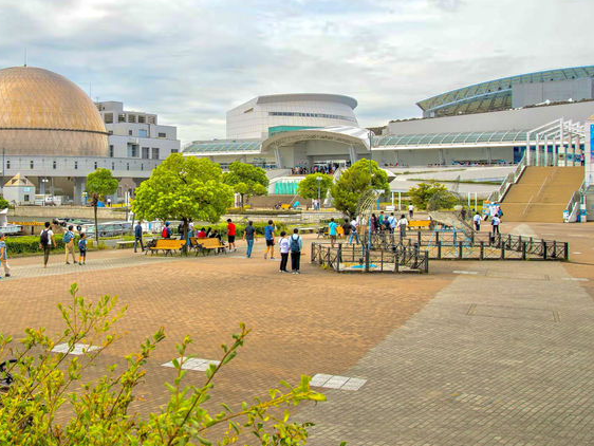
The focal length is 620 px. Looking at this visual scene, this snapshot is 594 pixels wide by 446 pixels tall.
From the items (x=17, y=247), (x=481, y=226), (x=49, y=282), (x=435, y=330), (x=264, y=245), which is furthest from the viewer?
(x=481, y=226)

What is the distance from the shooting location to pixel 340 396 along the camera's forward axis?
7638 millimetres

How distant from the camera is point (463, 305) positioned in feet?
43.9

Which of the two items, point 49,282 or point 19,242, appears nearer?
point 49,282

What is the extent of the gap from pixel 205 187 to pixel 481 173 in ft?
197

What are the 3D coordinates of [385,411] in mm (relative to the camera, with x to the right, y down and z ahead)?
(1017, 2175, 7127)

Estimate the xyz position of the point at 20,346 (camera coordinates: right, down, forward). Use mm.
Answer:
(-4443, 1979, 9866)

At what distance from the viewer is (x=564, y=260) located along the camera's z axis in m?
22.3

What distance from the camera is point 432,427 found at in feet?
21.8

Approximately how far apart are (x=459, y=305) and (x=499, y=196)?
42.9m

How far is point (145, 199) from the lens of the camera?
24.7m

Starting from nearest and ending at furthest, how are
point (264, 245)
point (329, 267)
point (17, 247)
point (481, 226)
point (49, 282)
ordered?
1. point (49, 282)
2. point (329, 267)
3. point (17, 247)
4. point (264, 245)
5. point (481, 226)

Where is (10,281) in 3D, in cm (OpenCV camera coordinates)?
(-808, 165, 1726)

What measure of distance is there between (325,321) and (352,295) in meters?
3.08

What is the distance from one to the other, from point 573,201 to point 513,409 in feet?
146

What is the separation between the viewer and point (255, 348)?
9882mm

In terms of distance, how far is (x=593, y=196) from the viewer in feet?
155

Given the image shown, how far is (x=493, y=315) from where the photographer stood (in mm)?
12413

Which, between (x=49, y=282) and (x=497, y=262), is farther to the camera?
(x=497, y=262)

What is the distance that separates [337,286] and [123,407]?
495 inches

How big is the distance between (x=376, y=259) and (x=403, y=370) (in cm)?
1263

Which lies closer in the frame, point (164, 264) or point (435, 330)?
point (435, 330)

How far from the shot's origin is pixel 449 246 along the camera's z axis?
23.4 m
